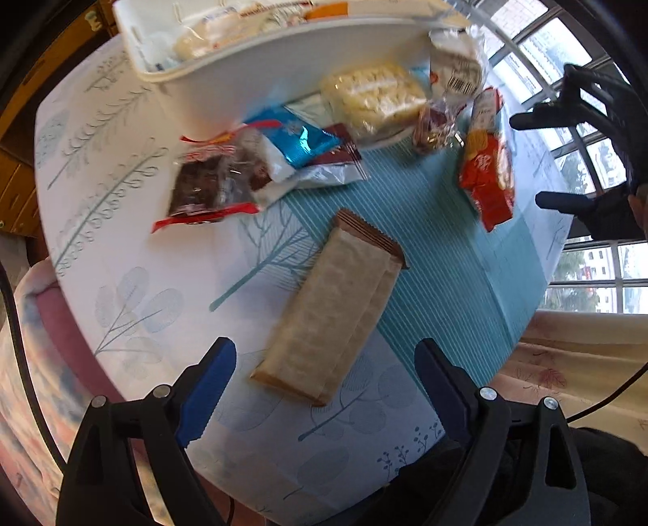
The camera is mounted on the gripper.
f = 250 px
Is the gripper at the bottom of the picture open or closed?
The gripper is open.

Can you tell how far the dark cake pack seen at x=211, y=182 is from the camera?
132 millimeters

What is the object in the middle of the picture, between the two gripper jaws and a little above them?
A tan packet with brown ends

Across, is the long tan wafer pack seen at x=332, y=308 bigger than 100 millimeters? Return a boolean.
false

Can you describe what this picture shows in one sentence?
Two black gripper jaws with blue pads reach toward a round table with a leaf-patterned cover, where several packaged snacks lie beside a white bin.

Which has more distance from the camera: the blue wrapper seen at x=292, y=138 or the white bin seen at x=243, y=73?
the blue wrapper

